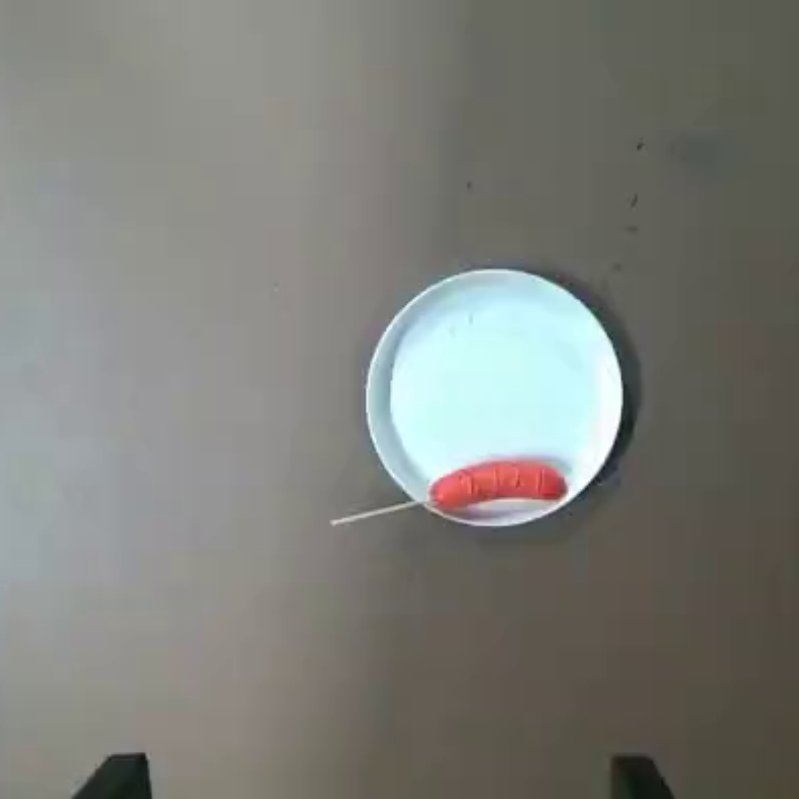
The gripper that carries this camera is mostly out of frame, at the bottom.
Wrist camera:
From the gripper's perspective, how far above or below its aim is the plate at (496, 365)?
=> Up 9.6 cm
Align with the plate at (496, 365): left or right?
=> Right
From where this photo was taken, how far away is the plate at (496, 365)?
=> 57.0 cm
